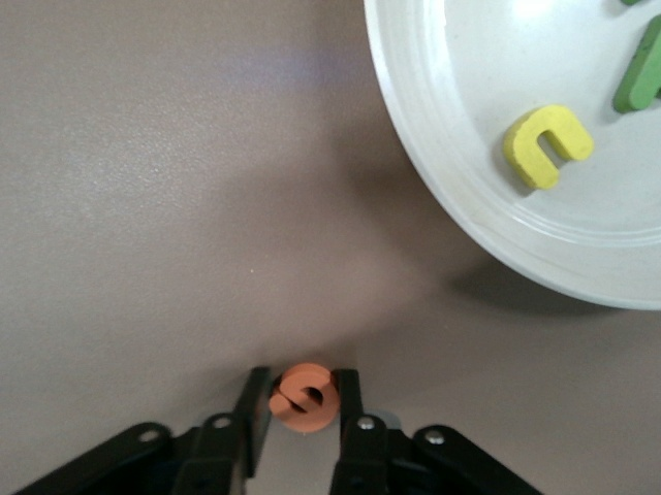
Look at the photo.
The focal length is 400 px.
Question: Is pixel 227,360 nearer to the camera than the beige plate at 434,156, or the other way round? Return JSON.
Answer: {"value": "beige plate at 434,156"}

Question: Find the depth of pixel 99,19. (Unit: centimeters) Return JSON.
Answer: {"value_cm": 13.0}

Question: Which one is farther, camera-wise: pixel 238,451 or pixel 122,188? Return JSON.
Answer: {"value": "pixel 122,188"}

